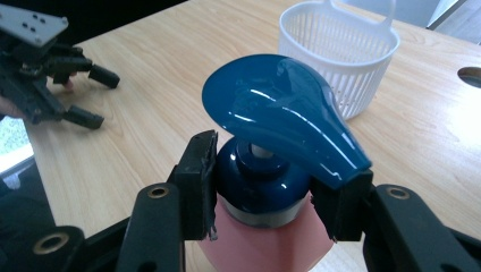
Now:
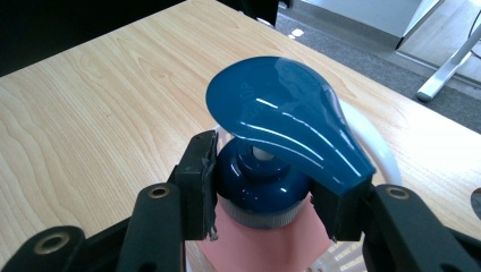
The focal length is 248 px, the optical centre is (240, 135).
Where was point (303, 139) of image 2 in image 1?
moved
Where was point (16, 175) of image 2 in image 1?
[153, 67]
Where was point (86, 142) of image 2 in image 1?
[193, 52]
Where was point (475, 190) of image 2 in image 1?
[462, 69]
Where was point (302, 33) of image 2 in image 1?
hidden
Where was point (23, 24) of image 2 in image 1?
[108, 12]
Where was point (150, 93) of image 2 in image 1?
[229, 29]
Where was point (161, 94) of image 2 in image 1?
[237, 29]
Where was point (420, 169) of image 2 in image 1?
[423, 60]
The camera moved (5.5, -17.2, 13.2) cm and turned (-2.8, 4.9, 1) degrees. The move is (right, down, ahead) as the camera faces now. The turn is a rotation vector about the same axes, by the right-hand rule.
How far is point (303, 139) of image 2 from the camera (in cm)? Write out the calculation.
In image 1: it moved, so can't triangulate
Depth: about 6.6 cm
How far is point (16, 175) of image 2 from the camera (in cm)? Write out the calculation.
In image 1: (153, 67)
Lens distortion: small
Without the rotation = (153, 67) rotated by (2.8, -4.9, -1) degrees = (125, 53)
Shift in y = 53 - 175 = -122 px
Pixels from centre = 53 - 135 = -82 px
Depth = (focal length * move down - pixels from centre * move ahead) / shift = (248 * (-17.2) - (-82) * 13.2) / (-122) = (-4265.6 - (-1082.4)) / (-122) = -3183.2 / (-122) = 26.1 cm
